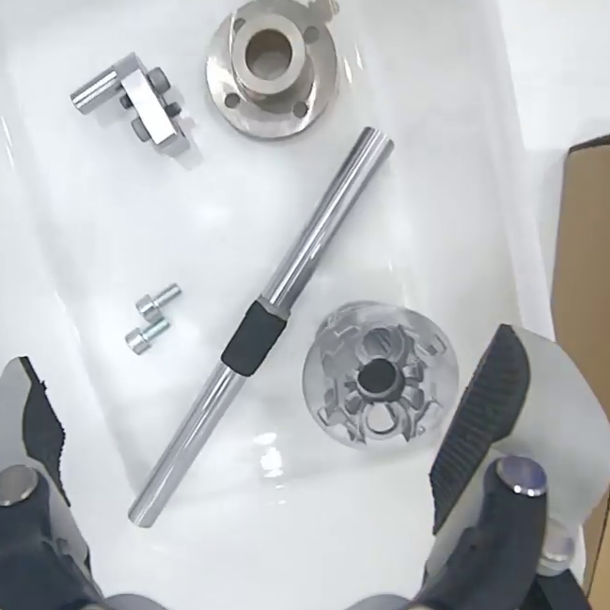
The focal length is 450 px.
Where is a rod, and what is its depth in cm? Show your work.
Location: (313, 229)
Edges: (141, 526), (379, 131)
Size in the image = sqrt((379 - 141)^2 + (526 - 131)^2) = 461 px
Actual size: about 24.4 cm
Distance = focal length * actual size / size in the image = 450 * 24.4 / 461 = 23.8 cm
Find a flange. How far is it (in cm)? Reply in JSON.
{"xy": [239, 96], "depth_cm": 20.1}
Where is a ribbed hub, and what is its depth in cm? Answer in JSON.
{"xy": [338, 368], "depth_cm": 18.4}
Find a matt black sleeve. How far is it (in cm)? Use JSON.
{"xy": [254, 334], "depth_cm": 21.9}
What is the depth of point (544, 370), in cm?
8.7
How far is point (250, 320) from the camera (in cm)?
21.9
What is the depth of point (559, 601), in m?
0.076
